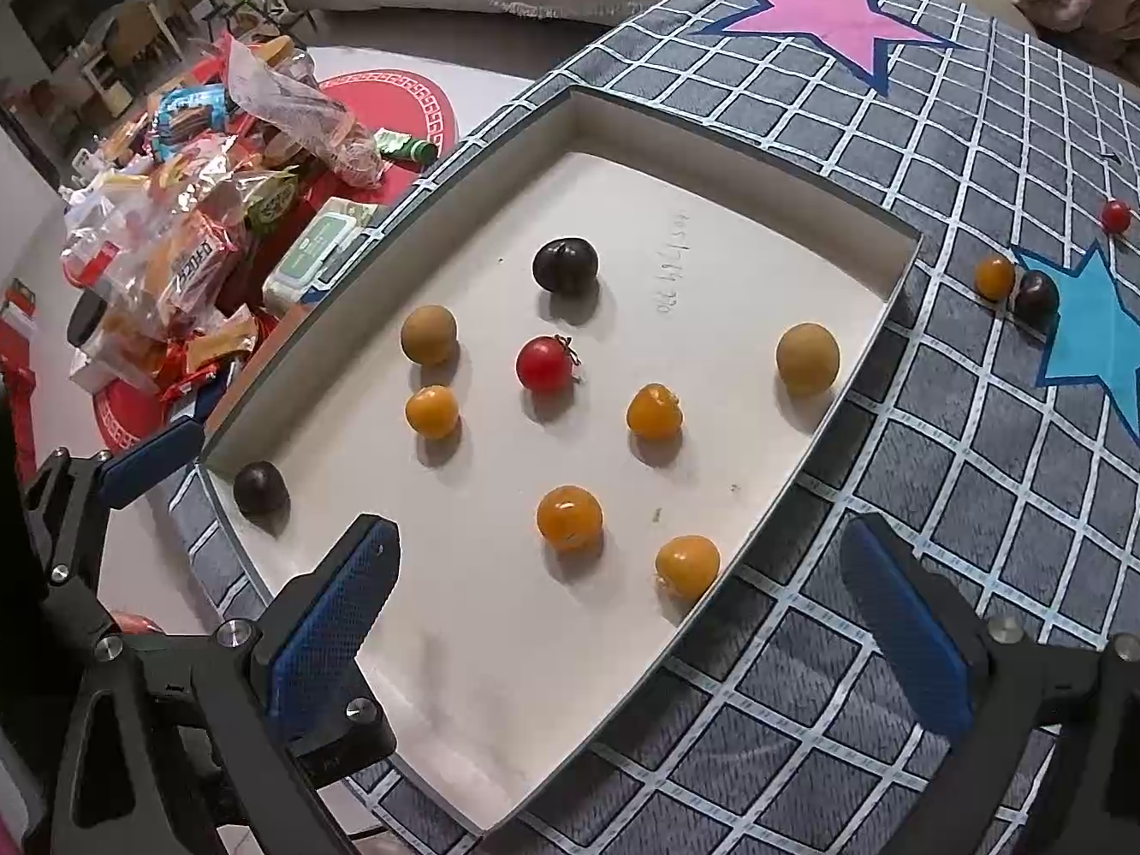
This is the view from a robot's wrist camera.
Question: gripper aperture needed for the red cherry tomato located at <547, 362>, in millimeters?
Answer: About 24 mm

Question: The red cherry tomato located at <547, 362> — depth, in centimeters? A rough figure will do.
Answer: About 21 cm

